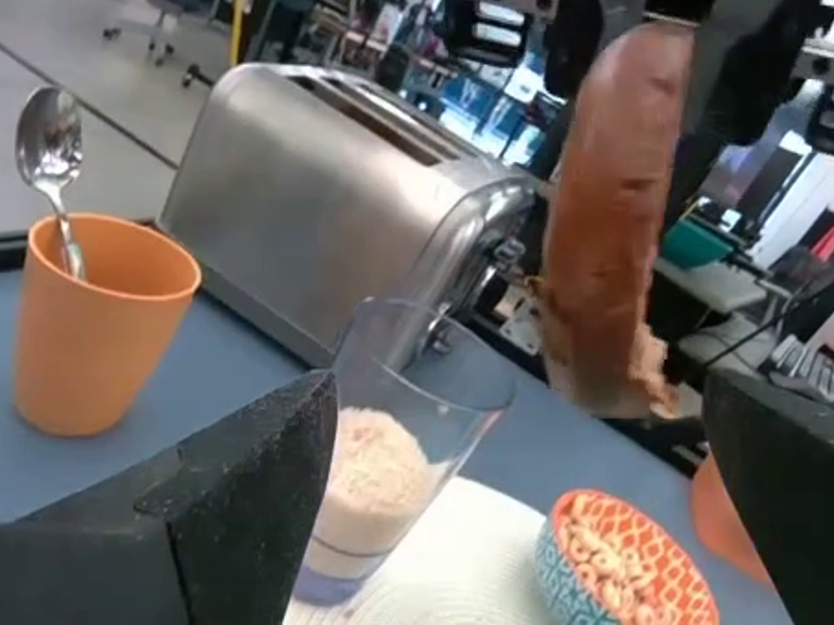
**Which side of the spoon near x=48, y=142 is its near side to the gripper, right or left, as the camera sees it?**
right

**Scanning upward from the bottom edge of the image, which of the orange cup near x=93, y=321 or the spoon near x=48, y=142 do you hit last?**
the spoon

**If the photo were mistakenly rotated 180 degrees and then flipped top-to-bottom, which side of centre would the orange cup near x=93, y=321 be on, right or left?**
right

